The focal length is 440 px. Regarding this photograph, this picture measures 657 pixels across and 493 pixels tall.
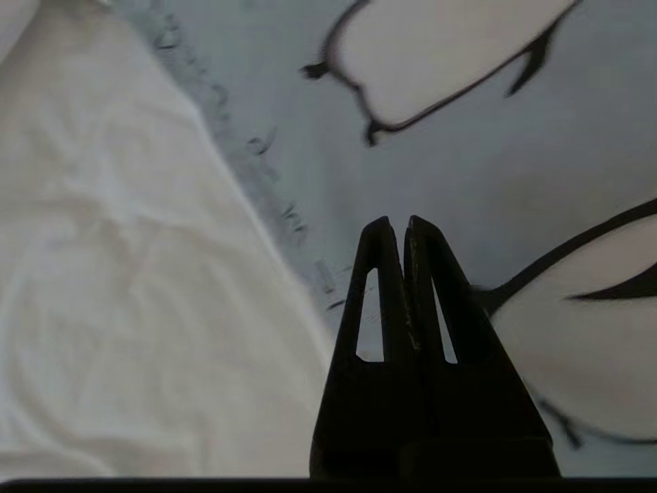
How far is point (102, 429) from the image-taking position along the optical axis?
35.6 centimetres

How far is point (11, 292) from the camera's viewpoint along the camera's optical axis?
40.9cm

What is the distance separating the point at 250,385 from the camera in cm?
34.8

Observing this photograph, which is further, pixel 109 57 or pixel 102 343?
pixel 109 57

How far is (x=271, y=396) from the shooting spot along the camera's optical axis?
0.34 metres

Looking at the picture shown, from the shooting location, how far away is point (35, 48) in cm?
49.3

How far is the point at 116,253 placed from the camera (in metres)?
0.41

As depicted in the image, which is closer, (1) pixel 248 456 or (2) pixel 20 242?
(1) pixel 248 456

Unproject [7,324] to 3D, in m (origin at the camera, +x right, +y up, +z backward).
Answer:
(-0.268, -0.066, -0.399)

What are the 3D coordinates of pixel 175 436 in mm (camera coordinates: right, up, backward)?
(-114, -143, -345)

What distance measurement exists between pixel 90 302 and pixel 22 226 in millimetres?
107

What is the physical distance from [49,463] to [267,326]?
18.9cm

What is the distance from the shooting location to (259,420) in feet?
1.11

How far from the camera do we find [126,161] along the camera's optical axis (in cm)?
43.9

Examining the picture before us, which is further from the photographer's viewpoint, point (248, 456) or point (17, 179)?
point (17, 179)

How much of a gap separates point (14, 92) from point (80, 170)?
123 mm

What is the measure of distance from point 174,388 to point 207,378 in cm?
2.7

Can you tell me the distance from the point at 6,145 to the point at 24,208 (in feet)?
0.24

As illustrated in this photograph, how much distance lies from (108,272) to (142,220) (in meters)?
0.05

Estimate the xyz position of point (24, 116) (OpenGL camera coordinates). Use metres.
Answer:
(-0.298, 0.128, -0.471)

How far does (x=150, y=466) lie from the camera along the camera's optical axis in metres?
0.34
